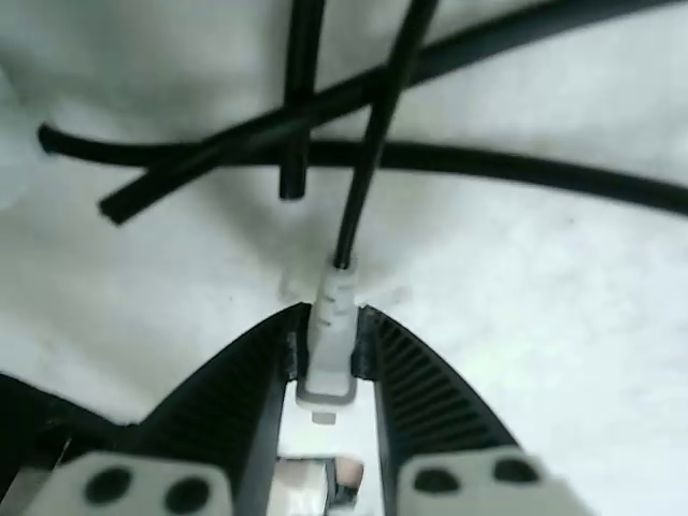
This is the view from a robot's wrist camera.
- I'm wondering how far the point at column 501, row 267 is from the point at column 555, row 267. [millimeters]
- 11 millimeters.
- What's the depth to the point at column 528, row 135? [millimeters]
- 87 millimeters.
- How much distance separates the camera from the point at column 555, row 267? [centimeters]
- 11.0 centimeters.
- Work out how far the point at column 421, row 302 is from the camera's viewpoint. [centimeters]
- 12.9 centimeters.
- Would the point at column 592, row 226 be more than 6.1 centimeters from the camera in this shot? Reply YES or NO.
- YES.
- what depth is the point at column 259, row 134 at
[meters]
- 0.090 meters.
